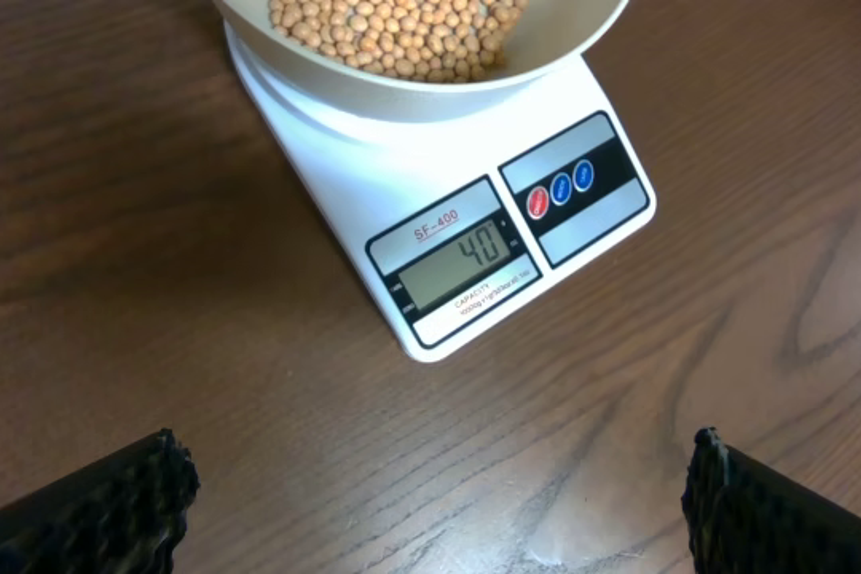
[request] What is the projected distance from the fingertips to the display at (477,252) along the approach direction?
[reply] Close to 149 millimetres.
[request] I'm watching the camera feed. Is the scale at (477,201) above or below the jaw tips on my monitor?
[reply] The scale at (477,201) appears above the jaw tips in the image.
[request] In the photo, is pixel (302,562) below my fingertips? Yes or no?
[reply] Yes.
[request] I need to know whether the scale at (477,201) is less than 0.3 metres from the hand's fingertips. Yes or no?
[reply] yes
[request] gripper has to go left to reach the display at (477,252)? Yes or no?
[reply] no
